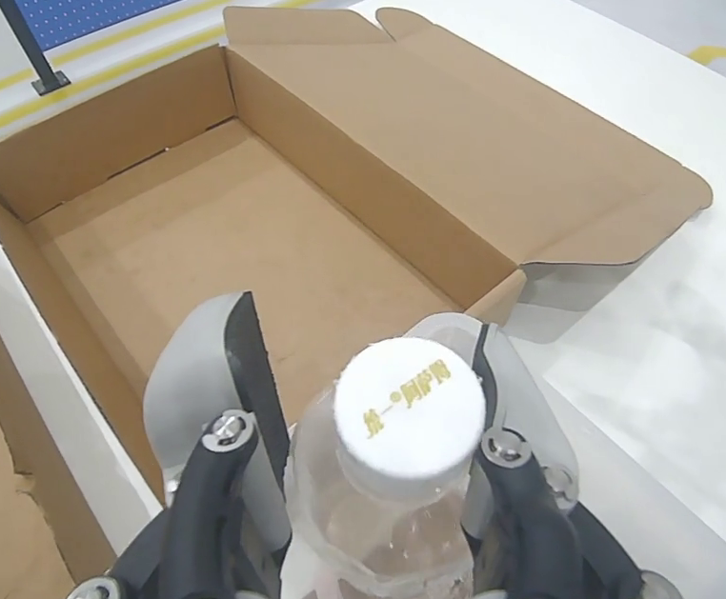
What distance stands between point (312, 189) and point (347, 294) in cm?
11.0

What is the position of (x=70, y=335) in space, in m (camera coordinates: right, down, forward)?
(-0.162, 0.020, 0.249)

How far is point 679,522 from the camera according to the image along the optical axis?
0.157m

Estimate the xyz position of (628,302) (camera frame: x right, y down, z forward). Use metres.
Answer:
(0.191, 0.002, 0.323)

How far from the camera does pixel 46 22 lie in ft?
6.074

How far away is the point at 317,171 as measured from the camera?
375 millimetres

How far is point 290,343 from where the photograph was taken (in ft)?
0.990

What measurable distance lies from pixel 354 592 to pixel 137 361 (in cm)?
19.4

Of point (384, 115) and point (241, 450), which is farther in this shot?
point (384, 115)

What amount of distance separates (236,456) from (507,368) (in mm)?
69

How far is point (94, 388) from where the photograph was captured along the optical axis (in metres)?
0.220

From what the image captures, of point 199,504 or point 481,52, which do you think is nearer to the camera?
point 199,504

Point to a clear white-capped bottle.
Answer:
[382, 494]

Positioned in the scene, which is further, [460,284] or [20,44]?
[20,44]

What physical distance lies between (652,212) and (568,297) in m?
0.084

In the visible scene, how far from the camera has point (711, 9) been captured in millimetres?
2242

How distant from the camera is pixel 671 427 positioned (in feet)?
0.891

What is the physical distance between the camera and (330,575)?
224mm
